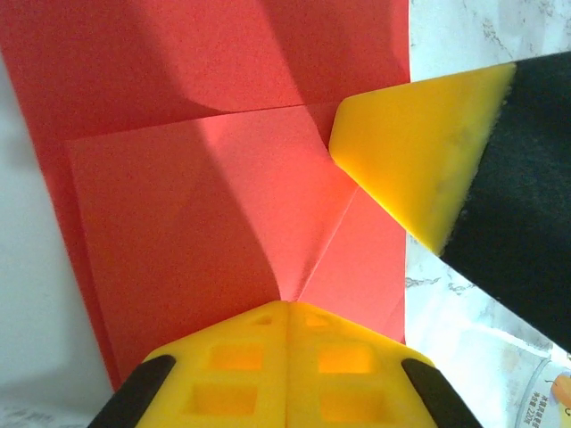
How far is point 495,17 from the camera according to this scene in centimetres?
13.1

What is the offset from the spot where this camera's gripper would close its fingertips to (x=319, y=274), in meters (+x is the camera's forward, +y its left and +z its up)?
(0.003, -0.009, 0.012)

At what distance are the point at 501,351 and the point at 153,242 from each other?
23.8 cm

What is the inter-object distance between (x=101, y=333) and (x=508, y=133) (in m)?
0.080

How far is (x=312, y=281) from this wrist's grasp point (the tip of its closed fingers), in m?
0.013

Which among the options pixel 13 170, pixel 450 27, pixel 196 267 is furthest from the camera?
pixel 450 27

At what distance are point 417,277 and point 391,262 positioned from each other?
2.1 centimetres

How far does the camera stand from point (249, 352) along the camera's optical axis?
0.230 feet

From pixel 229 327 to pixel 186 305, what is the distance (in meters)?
0.010

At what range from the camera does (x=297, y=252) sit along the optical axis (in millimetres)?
90

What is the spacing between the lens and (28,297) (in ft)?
0.186

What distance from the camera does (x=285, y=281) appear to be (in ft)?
0.295

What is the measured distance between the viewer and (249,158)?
0.252 feet

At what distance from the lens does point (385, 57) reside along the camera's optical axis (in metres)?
0.098

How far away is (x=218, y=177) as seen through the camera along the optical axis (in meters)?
0.073

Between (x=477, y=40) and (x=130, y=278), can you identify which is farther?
(x=477, y=40)

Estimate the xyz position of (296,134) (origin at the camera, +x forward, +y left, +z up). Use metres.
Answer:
(0.084, -0.003, 0.019)

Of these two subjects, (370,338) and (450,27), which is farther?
(450,27)

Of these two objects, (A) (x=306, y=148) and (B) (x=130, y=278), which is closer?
(B) (x=130, y=278)

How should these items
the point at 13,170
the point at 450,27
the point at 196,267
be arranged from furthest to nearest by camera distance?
the point at 450,27, the point at 196,267, the point at 13,170

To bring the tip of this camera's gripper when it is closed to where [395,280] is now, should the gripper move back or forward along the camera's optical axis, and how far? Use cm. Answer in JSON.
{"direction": "forward", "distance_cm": 2.9}

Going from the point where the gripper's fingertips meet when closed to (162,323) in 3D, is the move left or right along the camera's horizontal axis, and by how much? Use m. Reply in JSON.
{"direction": "left", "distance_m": 0.026}

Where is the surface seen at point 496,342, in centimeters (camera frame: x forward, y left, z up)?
(20.9, -12.8, -7.9)

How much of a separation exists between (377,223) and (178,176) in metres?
0.067

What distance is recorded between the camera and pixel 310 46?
0.081 metres

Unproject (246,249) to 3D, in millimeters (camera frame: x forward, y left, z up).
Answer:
(81, 9, -8)

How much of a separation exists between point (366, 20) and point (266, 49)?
0.034 meters
